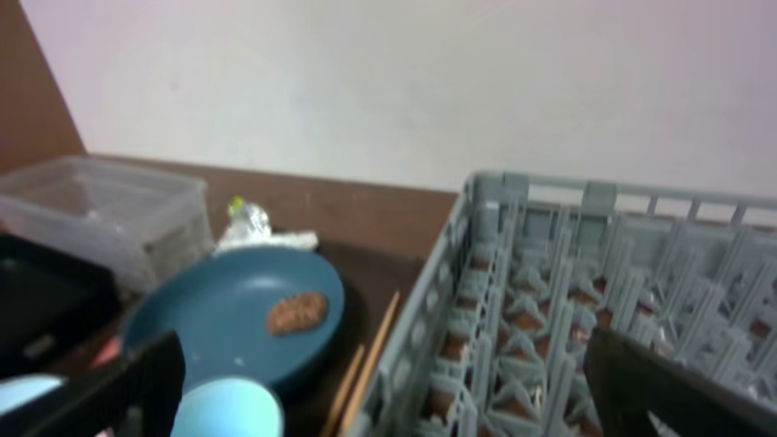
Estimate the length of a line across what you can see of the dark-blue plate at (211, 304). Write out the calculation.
Actual span ≈ 19.5 cm
Opposite edges: (130, 318), (339, 321)
Apparent span = √((339 - 130)² + (321 - 318)²) = 209 px
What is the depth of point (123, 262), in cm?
44.3
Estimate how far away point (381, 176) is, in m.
0.696
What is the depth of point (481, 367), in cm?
28.2
